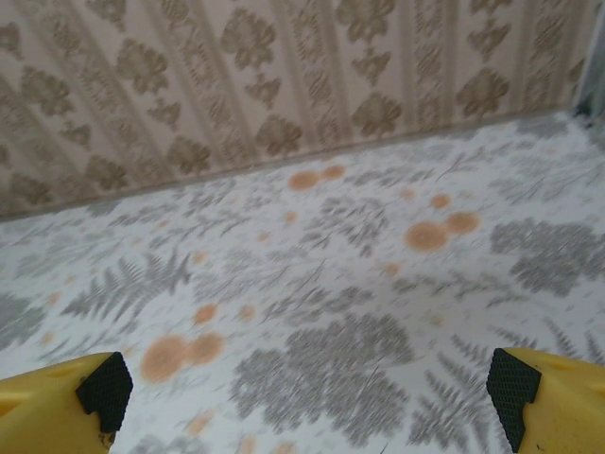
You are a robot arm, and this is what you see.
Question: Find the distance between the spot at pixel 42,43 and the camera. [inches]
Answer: roughly 17 in

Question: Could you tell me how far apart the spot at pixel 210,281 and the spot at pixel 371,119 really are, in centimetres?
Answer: roughly 31 cm

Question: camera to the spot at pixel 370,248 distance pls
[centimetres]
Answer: roughly 38 cm

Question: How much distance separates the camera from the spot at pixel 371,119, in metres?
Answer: roughly 0.52 m

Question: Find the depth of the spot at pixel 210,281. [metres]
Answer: roughly 0.40 m

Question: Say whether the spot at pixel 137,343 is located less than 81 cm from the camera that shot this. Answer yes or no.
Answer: yes

